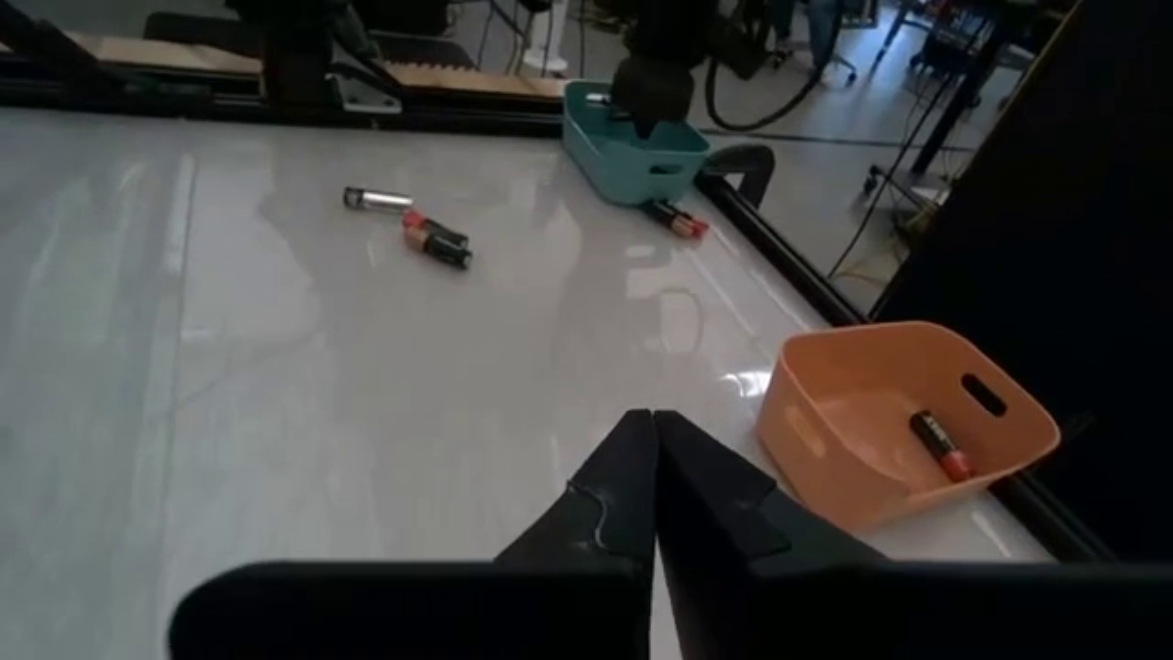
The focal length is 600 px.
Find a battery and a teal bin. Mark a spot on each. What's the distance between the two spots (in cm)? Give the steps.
Battery: pixel (429, 244), depth ≈ 40.7 cm
Teal bin: pixel (642, 171), depth ≈ 51.2 cm
Difference in the image plane ≈ 17.3 cm
Depth difference = 51.2 - 40.7 = 10.5 cm
Total distance = sqrt(difference in the image plane^2 + depth difference^2) = sqrt(17.3^2 + 10.5^2) = 20.2 cm
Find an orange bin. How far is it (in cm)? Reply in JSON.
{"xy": [866, 374], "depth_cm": 38.6}
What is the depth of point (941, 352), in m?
0.38
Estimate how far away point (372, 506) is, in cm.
26.6
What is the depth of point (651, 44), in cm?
46.7
